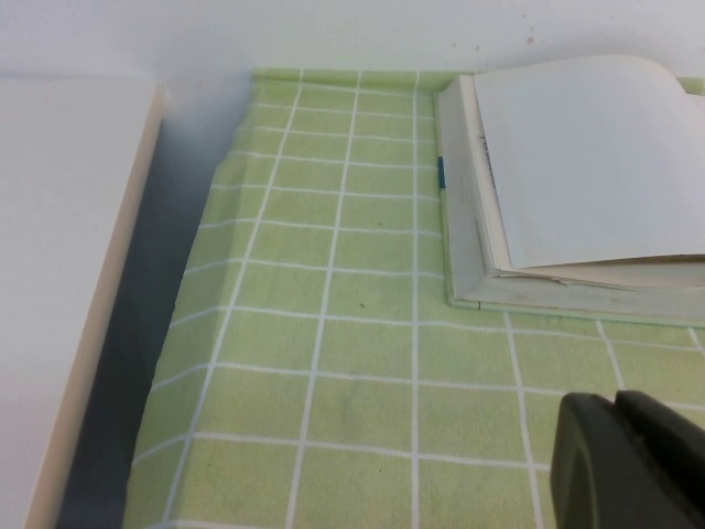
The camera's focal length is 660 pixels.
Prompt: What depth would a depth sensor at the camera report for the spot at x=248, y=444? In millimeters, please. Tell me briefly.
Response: About 312 mm.

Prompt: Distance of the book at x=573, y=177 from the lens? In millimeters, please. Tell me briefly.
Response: Maybe 416 mm.

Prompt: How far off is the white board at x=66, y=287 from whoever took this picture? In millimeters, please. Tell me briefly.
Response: Roughly 401 mm from the viewpoint.

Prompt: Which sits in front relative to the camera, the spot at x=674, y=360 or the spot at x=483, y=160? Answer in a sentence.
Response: That would be the spot at x=674, y=360.

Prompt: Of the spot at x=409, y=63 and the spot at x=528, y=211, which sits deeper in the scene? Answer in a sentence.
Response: I think the spot at x=409, y=63.

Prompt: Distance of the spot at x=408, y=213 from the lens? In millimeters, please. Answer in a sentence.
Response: The depth is 459 mm.

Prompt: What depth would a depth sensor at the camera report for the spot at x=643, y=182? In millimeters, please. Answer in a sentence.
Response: It's about 403 mm away.

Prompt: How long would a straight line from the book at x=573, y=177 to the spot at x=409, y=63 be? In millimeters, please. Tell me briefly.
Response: Close to 228 mm.

